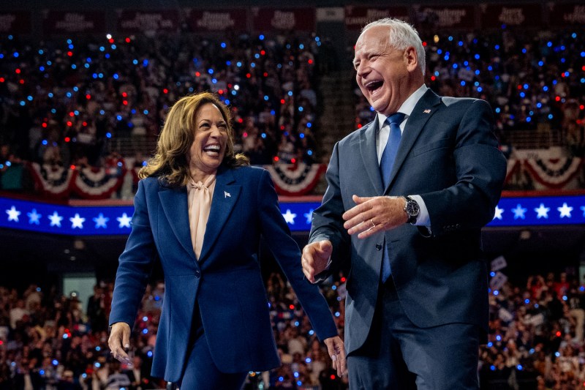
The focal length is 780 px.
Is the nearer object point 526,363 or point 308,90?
point 526,363

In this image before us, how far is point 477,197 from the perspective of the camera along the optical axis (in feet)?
7.21

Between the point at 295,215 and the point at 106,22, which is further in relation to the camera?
the point at 106,22

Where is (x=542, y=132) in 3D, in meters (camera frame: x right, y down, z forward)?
(4.93, -1.22, 15.26)

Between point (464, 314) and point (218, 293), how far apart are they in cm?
102

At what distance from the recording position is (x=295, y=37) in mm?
17438

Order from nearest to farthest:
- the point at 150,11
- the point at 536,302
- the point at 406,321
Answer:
the point at 406,321
the point at 536,302
the point at 150,11

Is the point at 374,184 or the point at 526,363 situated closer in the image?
the point at 374,184

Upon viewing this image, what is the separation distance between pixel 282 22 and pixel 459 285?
18.1 m

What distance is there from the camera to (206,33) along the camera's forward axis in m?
19.6

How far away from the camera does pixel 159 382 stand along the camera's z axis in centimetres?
1016

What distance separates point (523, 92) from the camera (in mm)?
15719

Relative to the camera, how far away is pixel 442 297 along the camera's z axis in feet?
7.41

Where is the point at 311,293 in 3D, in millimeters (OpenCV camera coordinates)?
(73, 385, 3043)

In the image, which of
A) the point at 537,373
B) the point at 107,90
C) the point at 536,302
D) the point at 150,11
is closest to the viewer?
the point at 537,373

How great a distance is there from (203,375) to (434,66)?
46.6 feet

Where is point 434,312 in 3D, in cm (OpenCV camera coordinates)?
(41, 34, 225)

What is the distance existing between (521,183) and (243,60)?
6.44 metres

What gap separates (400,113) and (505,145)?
12097 mm

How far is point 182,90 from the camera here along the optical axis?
50.7 feet

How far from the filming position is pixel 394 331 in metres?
2.35

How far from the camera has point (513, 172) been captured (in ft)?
44.5

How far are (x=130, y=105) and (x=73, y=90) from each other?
1.30 meters
